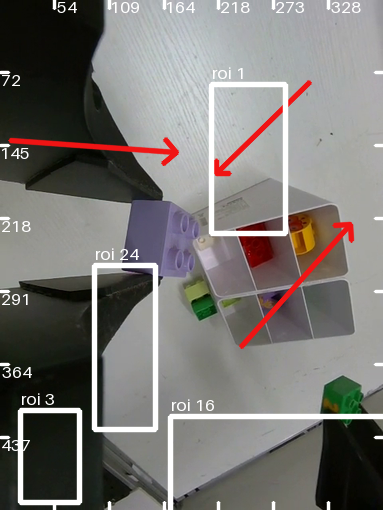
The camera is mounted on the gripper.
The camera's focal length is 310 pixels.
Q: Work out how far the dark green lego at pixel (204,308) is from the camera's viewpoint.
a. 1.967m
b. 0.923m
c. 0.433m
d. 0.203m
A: c
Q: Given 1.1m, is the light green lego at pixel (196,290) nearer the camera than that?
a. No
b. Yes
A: b
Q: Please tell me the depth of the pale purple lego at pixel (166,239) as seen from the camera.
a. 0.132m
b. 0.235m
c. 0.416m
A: a
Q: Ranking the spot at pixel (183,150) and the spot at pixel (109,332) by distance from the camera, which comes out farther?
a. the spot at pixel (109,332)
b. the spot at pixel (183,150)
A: b
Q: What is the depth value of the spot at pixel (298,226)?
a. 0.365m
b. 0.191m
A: a
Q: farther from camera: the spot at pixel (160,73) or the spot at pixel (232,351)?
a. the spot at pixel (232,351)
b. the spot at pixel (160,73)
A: a
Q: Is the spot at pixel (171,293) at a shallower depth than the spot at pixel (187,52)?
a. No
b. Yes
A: a
